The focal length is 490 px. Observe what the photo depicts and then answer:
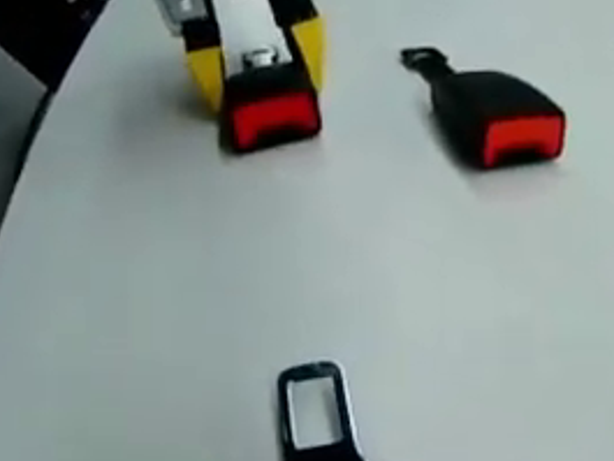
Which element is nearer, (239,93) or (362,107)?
(239,93)

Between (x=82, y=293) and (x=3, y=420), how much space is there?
6.9 cm

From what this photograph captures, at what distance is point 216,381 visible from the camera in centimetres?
16.4

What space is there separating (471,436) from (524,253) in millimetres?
85

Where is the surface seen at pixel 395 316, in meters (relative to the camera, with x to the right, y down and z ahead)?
(0.032, 0.031, 0.173)

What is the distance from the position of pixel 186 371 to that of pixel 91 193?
6.01 inches

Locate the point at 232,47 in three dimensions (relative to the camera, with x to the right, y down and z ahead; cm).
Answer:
(-6.4, -16.3, 40.8)

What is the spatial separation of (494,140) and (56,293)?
0.714ft

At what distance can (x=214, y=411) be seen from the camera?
155 millimetres

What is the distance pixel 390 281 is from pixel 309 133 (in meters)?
0.111

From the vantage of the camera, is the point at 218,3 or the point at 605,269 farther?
the point at 218,3

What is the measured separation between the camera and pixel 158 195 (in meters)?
0.254

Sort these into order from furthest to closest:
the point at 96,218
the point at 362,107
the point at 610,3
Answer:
the point at 610,3, the point at 362,107, the point at 96,218

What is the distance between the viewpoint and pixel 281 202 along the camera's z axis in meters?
0.231

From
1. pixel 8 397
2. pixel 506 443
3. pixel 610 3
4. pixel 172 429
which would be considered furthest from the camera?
pixel 610 3

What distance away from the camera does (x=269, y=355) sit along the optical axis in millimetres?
169

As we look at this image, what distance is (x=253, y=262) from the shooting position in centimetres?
20.4

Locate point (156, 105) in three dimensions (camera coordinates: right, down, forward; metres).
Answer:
(-0.110, -0.096, 0.344)

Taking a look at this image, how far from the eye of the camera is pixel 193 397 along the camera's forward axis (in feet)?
0.526

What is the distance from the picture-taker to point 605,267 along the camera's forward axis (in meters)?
0.176

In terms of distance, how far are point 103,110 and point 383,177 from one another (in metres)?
0.248

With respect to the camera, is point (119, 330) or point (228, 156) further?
point (228, 156)

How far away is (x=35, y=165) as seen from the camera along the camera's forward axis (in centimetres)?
32.2
